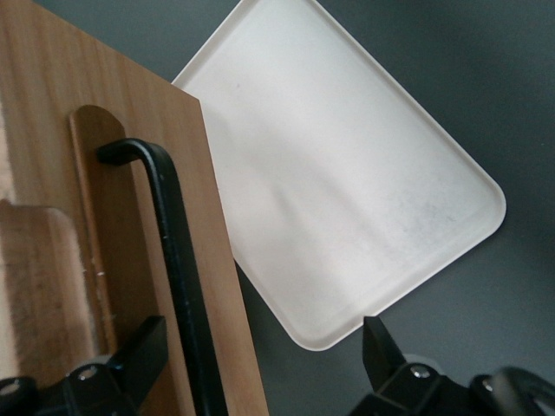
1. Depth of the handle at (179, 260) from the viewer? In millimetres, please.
approximately 136 mm
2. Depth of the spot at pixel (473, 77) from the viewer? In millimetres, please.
approximately 330 mm
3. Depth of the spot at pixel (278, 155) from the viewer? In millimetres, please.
approximately 404 mm
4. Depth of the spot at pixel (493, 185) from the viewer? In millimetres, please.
approximately 319 mm
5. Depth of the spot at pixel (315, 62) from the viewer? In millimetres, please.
approximately 386 mm
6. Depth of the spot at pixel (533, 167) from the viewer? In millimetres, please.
approximately 314 mm
